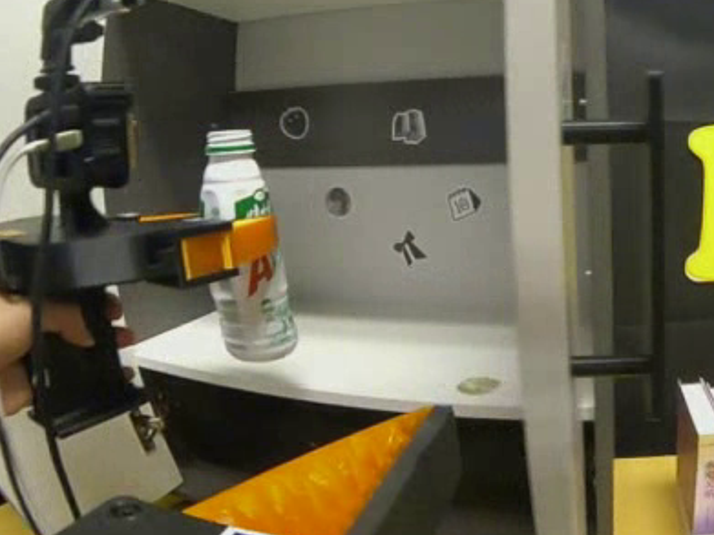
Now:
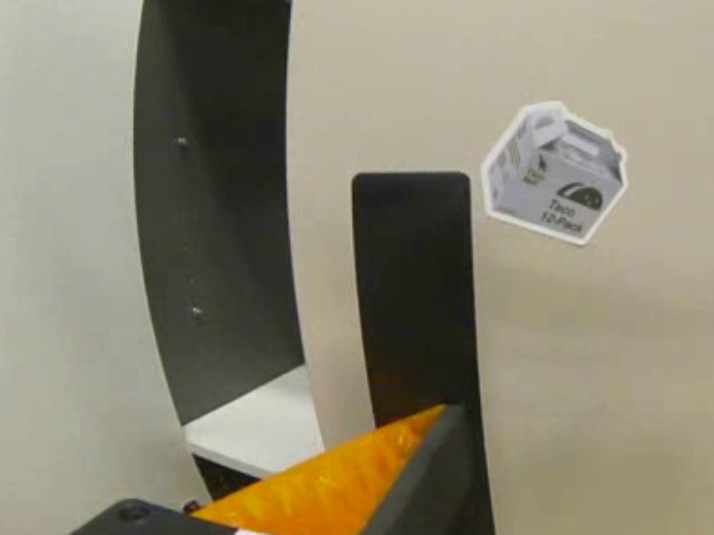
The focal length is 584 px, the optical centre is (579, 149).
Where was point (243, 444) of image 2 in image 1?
[176, 355]
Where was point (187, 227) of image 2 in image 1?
[137, 187]
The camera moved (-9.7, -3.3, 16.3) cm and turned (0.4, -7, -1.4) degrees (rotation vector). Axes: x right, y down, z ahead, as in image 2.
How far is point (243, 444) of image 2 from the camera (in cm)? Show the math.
In image 1: (176, 355)
Lens distortion: too large to triangulate
Depth ≈ 36.8 cm
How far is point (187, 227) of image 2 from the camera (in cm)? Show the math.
In image 1: (137, 187)
Lens distortion: too large to triangulate
Depth ≈ 40.3 cm
